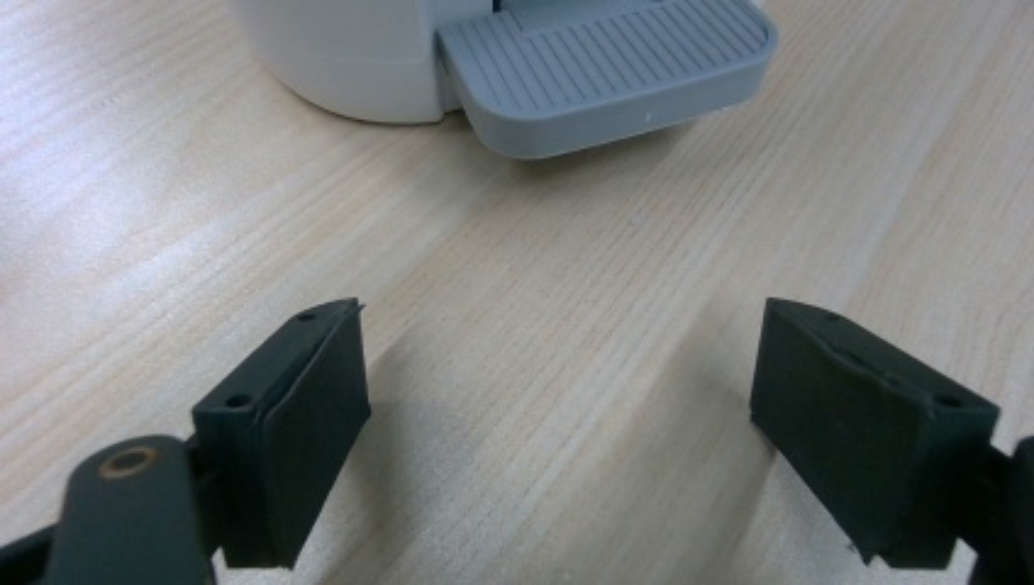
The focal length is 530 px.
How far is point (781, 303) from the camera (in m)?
0.09
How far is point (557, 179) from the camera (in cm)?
13.6
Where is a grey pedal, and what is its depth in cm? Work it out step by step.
Location: (579, 74)
Endpoints: (452, 79), (759, 79)
Span in pixels = 759 - 452 = 307 px
Real span ≈ 6.7 cm
Depth = focal length × real span / span in pixels = 530 × 6.7 / 307 = 11.6 cm
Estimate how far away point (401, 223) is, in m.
0.13
